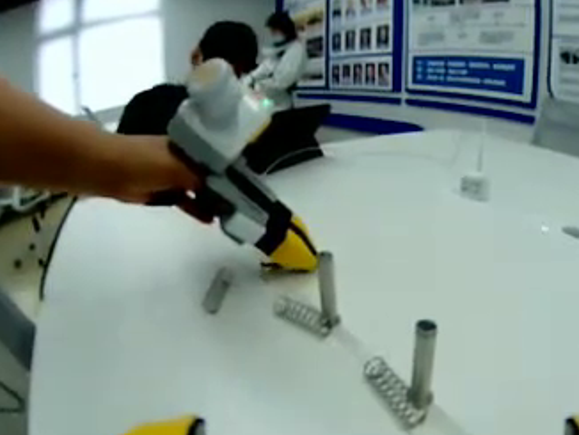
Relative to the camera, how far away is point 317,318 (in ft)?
0.91

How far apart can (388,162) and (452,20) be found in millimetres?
2156

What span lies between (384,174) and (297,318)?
1.420ft

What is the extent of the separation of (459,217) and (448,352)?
26.1cm

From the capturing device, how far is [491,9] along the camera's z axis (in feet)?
6.27

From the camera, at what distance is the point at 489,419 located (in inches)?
6.51

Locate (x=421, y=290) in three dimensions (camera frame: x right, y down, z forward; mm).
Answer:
(112, 63, 301)

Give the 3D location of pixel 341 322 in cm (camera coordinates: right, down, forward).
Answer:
(3.8, 8.0, 27.5)

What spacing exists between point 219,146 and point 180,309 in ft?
0.47

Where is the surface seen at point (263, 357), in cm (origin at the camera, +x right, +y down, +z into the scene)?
(-2.1, 9.6, 24.8)

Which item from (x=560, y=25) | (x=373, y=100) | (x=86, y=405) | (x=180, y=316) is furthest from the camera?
(x=373, y=100)

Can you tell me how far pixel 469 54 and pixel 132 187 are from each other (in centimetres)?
253.8

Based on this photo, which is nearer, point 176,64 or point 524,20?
point 524,20

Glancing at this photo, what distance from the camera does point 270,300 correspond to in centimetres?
31.4

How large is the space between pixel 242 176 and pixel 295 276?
0.10 metres

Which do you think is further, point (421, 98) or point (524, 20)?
point (421, 98)

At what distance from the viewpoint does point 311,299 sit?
0.31 metres

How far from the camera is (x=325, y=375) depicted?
0.22 metres

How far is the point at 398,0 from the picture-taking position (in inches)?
102.80

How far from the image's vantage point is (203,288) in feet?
1.13

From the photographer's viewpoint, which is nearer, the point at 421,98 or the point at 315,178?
the point at 315,178

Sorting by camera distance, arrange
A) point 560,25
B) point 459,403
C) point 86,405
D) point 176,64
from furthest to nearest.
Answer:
point 176,64, point 560,25, point 86,405, point 459,403

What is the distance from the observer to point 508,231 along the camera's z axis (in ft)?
1.28
